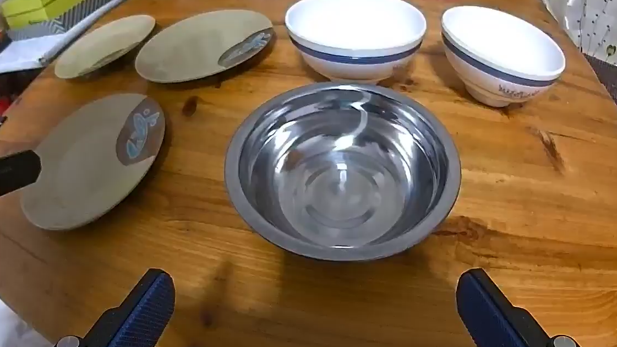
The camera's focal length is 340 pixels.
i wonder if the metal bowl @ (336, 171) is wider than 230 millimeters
No.

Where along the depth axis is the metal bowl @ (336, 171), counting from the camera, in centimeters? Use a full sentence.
The camera sees the metal bowl @ (336, 171) at a depth of 22 centimeters.

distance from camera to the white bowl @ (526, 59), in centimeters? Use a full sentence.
From where the picture was taken, the white bowl @ (526, 59) is about 25 centimeters away.

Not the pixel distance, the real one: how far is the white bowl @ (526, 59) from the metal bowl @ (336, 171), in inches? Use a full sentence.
Between the white bowl @ (526, 59) and the metal bowl @ (336, 171), the distance is 8 inches.

